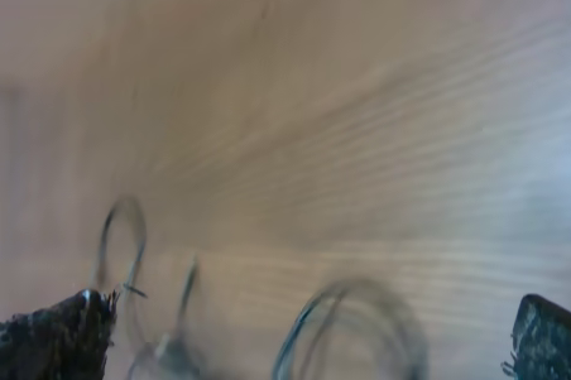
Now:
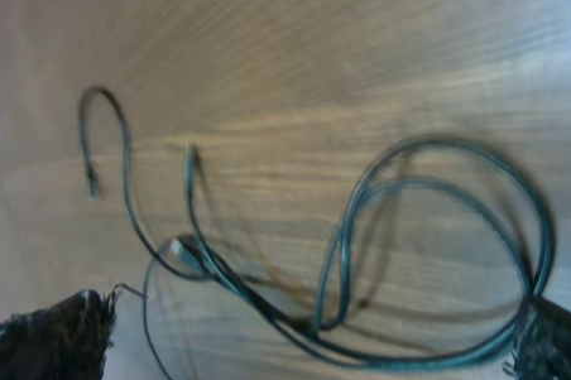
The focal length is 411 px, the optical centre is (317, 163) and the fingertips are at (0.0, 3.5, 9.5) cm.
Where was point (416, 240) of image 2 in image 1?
[340, 363]
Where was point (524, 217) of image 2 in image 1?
[401, 354]
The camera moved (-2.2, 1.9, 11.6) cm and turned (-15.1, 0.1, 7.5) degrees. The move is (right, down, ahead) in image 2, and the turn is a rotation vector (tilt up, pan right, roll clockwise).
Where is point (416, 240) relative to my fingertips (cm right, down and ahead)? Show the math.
Match in image 1: (340, 363)
Lens distortion: small
With the camera's turn undone = (340, 363) rotated by (15.1, -0.1, -7.5) degrees = (354, 238)
Parallax in x = 354 - 416 = -62 px
Pixels from centre = 354 - 317 = 37 px
Depth = (focal length * move right - pixels from centre * move ahead) / parallax = (411 * (-2.2) - 37 * 11.6) / (-62) = (-904.2 - 429.2) / (-62) = -1333.4 / (-62) = 21.5 cm
Right of the camera = (x - centre x) * depth / focal length = (416 - 317) * 21.5 / 411 = 5.2 cm
Down from the camera = (y - centre y) * depth / focal length = (240 - 163) * 21.5 / 411 = 4.0 cm
From the fingertips = (right, down, depth) - fingertips = (5.2, 4.0, 21.5) - (0.0, 3.5, 9.5) = (5.2, 0.5, 12.0) cm
Between the fingers? no
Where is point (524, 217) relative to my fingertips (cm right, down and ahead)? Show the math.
Match in image 1: (401, 354)
Lens distortion: small
With the camera's turn undone = (401, 354) rotated by (15.1, -0.1, -7.5) degrees = (409, 223)
Parallax in x = 409 - 524 = -115 px
Pixels from centre = 409 - 317 = 92 px
Depth = (focal length * move right - pixels from centre * move ahead) / parallax = (411 * (-2.2) - 92 * 11.6) / (-115) = (-904.2 - 1067.2) / (-115) = -1971.4 / (-115) = 17.1 cm
Right of the camera = (x - centre x) * depth / focal length = (524 - 317) * 17.1 / 411 = 8.6 cm
Down from the camera = (y - centre y) * depth / focal length = (217 - 163) * 17.1 / 411 = 2.2 cm
From the fingertips = (right, down, depth) - fingertips = (8.6, 2.2, 17.1) - (0.0, 3.5, 9.5) = (8.6, -1.3, 7.6) cm
Between the fingers? no
